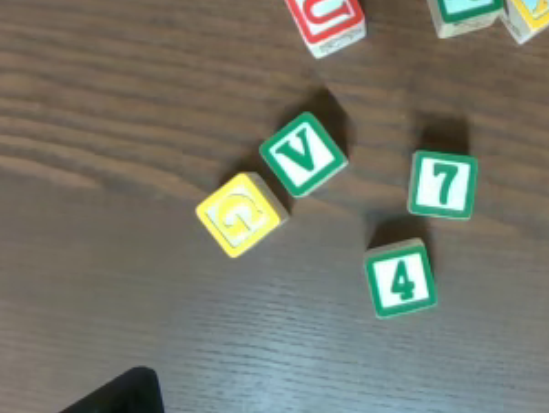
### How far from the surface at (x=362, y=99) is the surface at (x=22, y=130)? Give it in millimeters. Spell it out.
One hundred seventy-eight millimetres.

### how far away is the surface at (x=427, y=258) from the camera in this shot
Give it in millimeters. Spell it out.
Three hundred three millimetres.

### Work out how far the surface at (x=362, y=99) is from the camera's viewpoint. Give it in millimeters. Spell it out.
Three hundred five millimetres.

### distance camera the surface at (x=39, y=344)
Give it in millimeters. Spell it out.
Three hundred forty-three millimetres.

